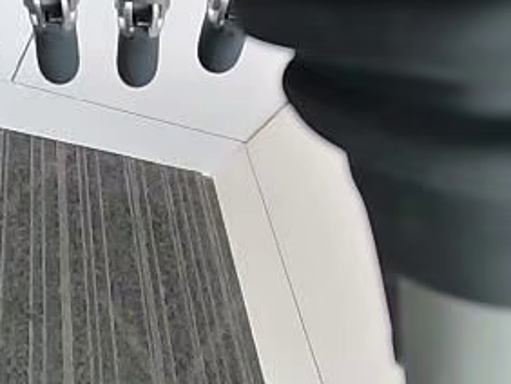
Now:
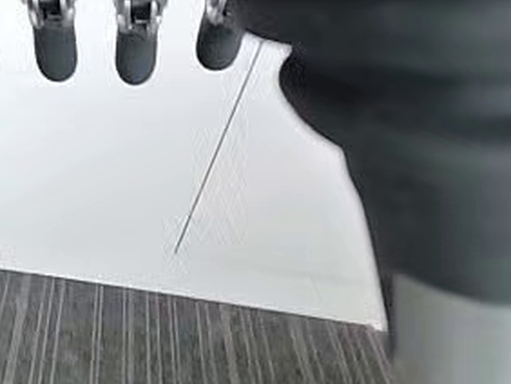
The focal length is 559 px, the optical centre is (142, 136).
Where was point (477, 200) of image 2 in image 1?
on the gripper
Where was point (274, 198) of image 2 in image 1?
hidden
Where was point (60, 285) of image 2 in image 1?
out of view
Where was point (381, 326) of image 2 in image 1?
[211, 174]
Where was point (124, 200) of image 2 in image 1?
out of view
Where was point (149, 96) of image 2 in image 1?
out of view
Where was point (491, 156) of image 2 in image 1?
on the gripper
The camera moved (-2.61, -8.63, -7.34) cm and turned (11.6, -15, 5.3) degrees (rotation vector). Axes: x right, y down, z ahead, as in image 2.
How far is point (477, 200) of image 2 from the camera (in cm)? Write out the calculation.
In image 1: it moves with the camera, so can't triangulate
Depth by eye ≈ 5.5 cm
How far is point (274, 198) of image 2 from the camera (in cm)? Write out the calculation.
In image 1: hidden, so can't triangulate
Depth by eye ≈ 74.6 cm
